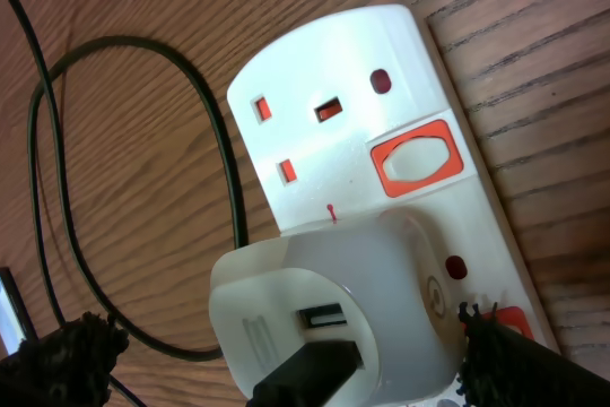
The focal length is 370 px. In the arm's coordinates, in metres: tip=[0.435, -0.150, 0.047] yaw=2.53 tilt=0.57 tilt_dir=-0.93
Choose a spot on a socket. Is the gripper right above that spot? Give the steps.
Socket: pixel (332, 68)
Going straight down, the gripper lands at: (293, 336)
Gap right in the image ~ -0.006 m (measured in the arm's xy plane; from this camera angle, the point appears right of the landing spot)
Gap up in the image ~ 0.068 m
Image right, in the arm's axes = (cos(yaw), sin(yaw)) = (cos(2.53), sin(2.53)) = (-0.819, 0.574)
Image up, in the arm's axes = (-sin(yaw), cos(yaw)) = (-0.574, -0.819)
Move = gap right * image right + gap up * image up = -0.006 * (-0.819, 0.574) + 0.068 * (-0.574, -0.819) = (-0.034, -0.059) m
Target = tip + move = (0.435, -0.150) + (-0.034, -0.059) = (0.401, -0.209) m
Distance to move = sqrt((-0.034)**2 + (-0.059)**2) = 0.068 m
Lined up (within 0.02 m)? 0.068 >= 0.02, so no
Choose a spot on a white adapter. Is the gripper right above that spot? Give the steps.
White adapter: pixel (319, 282)
Going straight down, the gripper lands at: (293, 336)
Gap right in the image ~ 0.008 m
Gap up in the image ~ 0.019 m
Image right, in the arm's axes = (cos(yaw), sin(yaw)) = (cos(2.53), sin(2.53)) = (-0.819, 0.574)
Image up, in the arm's axes = (-sin(yaw), cos(yaw)) = (-0.574, -0.819)
Move = gap right * image right + gap up * image up = 0.008 * (-0.819, 0.574) + 0.019 * (-0.574, -0.819) = (-0.017, -0.011) m
Target = tip + move = (0.435, -0.150) + (-0.017, -0.011) = (0.418, -0.161) m
Distance to move = sqrt((-0.017)**2 + (-0.011)**2) = 0.02025 m
Lined up (within 0.02 m)? 0.02025 >= 0.02, so no
